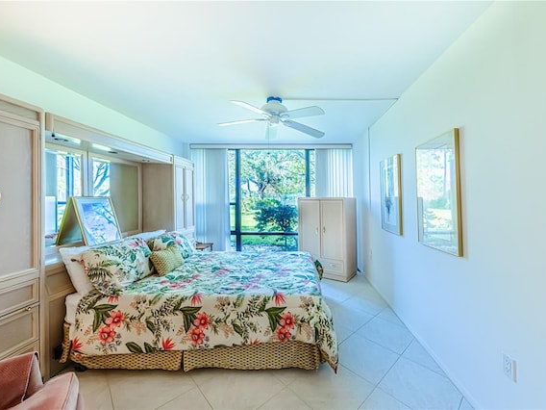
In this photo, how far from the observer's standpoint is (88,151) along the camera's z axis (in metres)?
2.81

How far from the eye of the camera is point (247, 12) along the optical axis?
1.45 m

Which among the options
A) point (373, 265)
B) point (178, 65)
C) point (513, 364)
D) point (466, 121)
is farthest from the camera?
point (373, 265)

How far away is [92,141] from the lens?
97.1 inches

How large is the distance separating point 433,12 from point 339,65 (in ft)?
2.28

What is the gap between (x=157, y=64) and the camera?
6.58 feet

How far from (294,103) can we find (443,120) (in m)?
1.48

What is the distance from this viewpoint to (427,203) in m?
2.08

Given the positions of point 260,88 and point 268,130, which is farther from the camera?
point 268,130

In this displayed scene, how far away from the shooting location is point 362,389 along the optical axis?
1.74 m

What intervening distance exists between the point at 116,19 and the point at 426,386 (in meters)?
3.17

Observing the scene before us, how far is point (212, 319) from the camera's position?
1895 mm

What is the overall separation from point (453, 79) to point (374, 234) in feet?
7.78

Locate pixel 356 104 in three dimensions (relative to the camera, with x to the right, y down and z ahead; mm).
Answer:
(961, -1154, 2816)

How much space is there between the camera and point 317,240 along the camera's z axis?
168 inches

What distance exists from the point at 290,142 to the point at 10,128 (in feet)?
11.8

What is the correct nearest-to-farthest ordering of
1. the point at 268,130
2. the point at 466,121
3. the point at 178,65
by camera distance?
1. the point at 466,121
2. the point at 178,65
3. the point at 268,130

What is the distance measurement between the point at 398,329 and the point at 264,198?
314 centimetres

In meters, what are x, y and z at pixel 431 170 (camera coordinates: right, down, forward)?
(1.32, -0.28, 2.01)

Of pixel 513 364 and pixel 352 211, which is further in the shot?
pixel 352 211

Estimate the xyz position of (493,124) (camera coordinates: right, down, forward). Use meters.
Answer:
(1.29, -0.47, 1.40)

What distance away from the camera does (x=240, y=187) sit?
4.93 metres

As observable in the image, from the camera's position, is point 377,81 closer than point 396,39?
No
